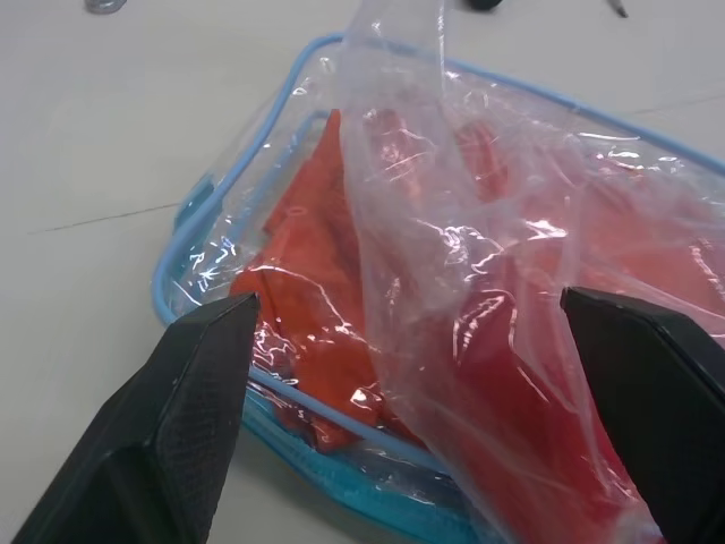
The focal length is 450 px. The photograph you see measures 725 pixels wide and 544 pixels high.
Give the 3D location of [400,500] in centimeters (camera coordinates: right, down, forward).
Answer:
(1.0, 6.2, 12.0)

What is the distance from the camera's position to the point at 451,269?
0.361 feet

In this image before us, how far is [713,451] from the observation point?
0.06 metres

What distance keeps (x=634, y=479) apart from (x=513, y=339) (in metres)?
0.04

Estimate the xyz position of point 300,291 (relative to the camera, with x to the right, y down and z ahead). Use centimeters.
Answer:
(-2.0, 0.6, 14.2)

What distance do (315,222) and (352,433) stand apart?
0.247ft

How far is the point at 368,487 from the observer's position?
123 millimetres

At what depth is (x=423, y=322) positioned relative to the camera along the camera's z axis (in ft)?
0.37

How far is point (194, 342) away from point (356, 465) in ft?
0.23

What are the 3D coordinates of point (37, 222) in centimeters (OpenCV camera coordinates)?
(-15.8, -2.5, 21.4)

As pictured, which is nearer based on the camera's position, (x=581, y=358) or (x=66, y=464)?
(x=66, y=464)

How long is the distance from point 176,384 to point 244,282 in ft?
0.29

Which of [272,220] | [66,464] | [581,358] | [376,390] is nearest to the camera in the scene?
[66,464]

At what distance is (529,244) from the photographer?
0.12 m

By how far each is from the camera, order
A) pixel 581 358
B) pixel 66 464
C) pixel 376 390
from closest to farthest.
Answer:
pixel 66 464
pixel 581 358
pixel 376 390

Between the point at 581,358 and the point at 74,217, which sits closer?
the point at 581,358

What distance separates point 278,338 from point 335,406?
30 millimetres

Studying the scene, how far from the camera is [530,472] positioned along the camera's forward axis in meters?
0.10

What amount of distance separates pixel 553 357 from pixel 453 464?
3.6 cm

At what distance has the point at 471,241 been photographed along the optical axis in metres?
0.11

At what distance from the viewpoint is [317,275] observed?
0.14m

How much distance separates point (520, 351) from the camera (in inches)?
3.90
